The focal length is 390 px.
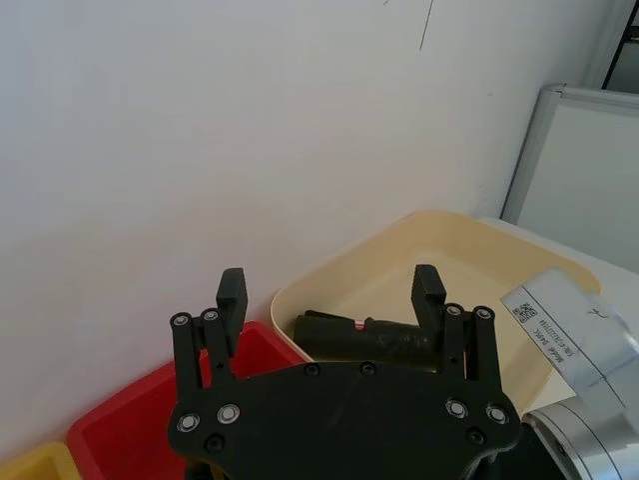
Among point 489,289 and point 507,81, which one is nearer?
point 489,289

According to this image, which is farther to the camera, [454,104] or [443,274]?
[443,274]

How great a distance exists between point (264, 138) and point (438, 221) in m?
0.351

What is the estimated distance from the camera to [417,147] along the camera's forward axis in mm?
492

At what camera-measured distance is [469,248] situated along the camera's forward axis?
0.564m

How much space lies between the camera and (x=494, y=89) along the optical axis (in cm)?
57.8

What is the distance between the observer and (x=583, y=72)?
866mm

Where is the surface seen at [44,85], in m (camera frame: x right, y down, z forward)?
(-0.142, -0.076, 0.200)

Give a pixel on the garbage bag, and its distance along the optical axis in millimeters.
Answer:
(370, 339), 396 millimeters

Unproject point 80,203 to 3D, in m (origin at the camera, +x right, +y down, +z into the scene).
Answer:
(-0.147, -0.019, 0.238)

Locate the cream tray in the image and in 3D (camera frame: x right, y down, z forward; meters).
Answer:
(399, 250), at (0.112, 0.024, 0.561)

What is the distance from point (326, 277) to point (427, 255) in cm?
20.8

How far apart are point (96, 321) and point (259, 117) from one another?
19.1 cm

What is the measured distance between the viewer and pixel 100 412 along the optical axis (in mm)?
297

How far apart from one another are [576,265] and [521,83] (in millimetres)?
335

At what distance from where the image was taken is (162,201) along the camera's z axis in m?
0.276

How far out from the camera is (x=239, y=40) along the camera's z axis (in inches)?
10.36

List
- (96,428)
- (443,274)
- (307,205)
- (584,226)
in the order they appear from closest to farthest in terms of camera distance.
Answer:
(96,428), (307,205), (443,274), (584,226)

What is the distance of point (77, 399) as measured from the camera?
291mm
